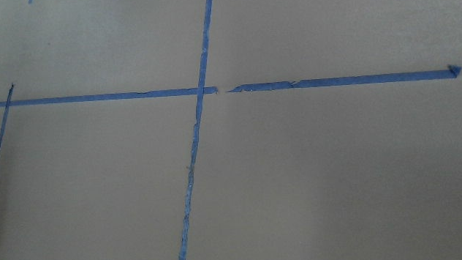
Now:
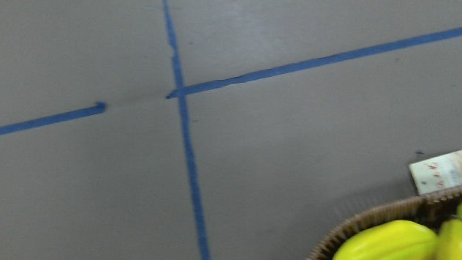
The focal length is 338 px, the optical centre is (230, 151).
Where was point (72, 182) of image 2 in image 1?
[411, 144]
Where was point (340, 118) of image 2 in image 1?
out of view
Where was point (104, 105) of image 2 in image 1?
[458, 70]
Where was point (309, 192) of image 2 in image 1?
out of view
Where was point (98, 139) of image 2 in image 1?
[447, 105]
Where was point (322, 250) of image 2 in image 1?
out of view
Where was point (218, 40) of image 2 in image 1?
out of view
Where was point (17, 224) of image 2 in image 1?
[346, 173]
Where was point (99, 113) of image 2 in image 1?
[451, 78]
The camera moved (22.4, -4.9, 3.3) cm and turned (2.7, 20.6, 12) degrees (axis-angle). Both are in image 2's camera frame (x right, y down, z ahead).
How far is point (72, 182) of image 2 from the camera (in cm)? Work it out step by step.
In image 1: (411, 144)
Lens distortion: small
With the camera's turn undone = (411, 144) rotated by (-2.7, -20.6, -12) degrees = (272, 138)
Parallax in x = 272 - 72 = 200 px
Pixels from centre = 272 - 230 = 42 px
Depth = (focal length * move right - pixels from centre * move ahead) / parallax = (338 * 22.4 - 42 * 3.3) / 200 = (7571.2 - 138.6) / 200 = 7432.6 / 200 = 37.2 cm
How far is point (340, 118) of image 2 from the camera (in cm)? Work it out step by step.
In image 1: out of view, so can't triangulate
Estimated depth ≈ 36.6 cm
